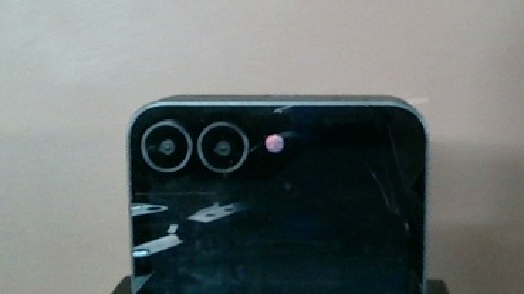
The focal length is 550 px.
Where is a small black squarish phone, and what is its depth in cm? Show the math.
Position in the image: (279, 205)
Endpoints: (132, 260), (423, 260)
Span in the image = 423 - 132 = 291 px
Actual span ~ 7.2 cm
Depth = focal length * actual span / span in the image = 550 * 7.2 / 291 = 13.6 cm
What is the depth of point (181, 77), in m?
0.31
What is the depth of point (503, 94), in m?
0.33
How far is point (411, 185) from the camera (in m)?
0.14
